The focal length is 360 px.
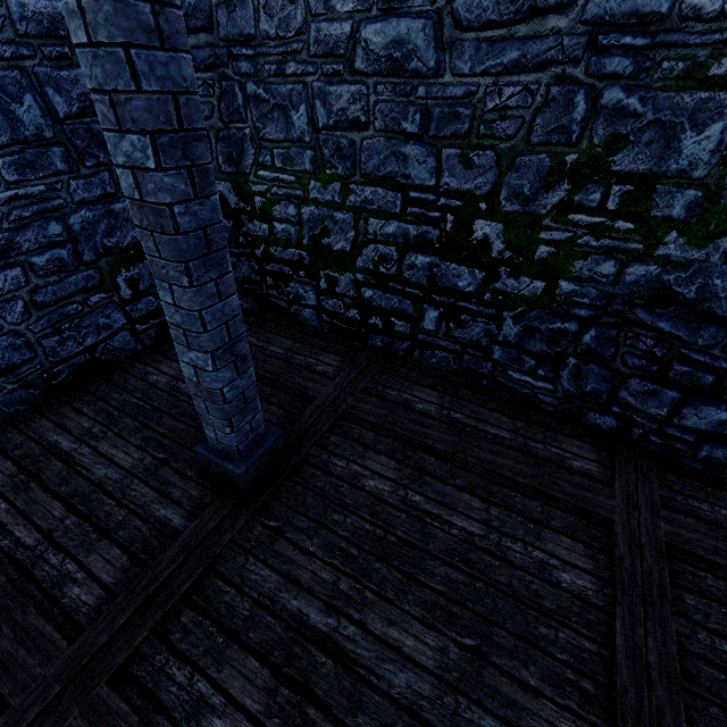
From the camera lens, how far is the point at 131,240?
173 inches

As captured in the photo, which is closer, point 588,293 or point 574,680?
point 574,680

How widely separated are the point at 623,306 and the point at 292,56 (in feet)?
13.1

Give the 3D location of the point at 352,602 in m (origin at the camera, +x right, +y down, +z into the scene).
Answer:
(-0.08, 1.66, 2.53)

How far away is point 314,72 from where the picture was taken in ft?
11.8

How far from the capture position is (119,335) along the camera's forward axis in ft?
15.2

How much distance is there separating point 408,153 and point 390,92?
0.53 metres

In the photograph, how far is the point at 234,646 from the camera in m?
2.31

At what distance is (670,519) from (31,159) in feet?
21.4

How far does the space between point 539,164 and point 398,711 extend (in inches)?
159

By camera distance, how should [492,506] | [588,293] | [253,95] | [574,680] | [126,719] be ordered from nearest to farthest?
1. [126,719]
2. [574,680]
3. [492,506]
4. [588,293]
5. [253,95]

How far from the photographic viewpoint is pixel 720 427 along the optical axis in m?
3.20

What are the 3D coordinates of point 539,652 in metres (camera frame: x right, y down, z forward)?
(1.12, 1.85, 2.32)

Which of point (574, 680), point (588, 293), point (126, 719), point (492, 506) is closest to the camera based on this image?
point (126, 719)

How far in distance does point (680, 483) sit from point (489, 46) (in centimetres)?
414

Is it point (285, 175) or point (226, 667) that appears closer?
point (226, 667)

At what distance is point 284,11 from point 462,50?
5.98 ft

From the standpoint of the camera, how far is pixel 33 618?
238 cm

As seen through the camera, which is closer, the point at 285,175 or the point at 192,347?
the point at 192,347

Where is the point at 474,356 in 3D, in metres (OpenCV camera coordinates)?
(1.33, -0.09, 4.38)

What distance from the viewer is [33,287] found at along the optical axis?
3.70 metres

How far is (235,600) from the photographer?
2.53 m

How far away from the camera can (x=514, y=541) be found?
2.90 meters
